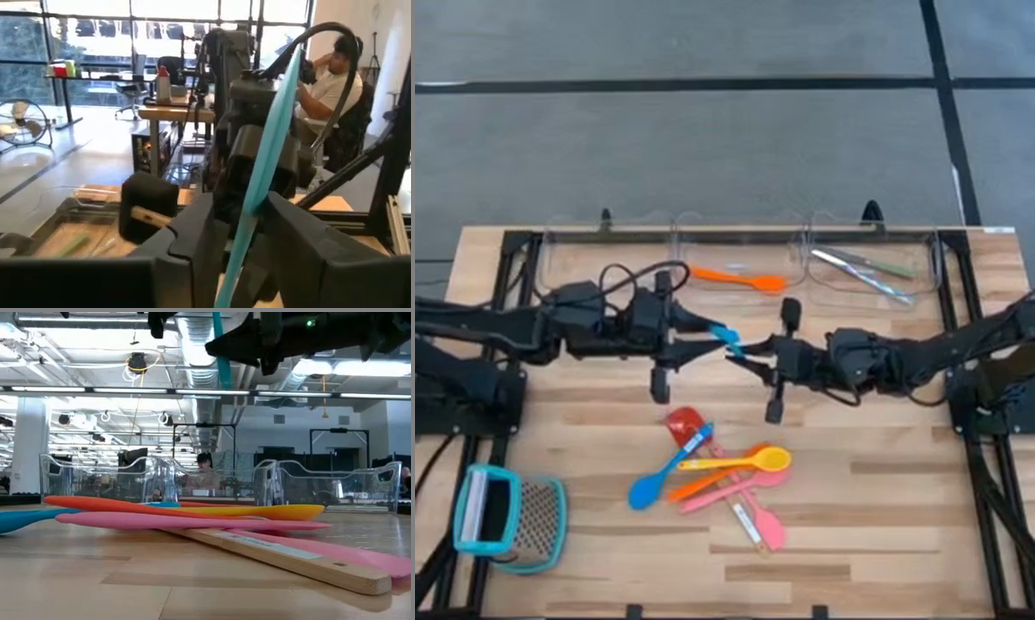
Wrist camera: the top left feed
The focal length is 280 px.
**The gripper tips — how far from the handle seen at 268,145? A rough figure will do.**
I estimate 3 centimetres.

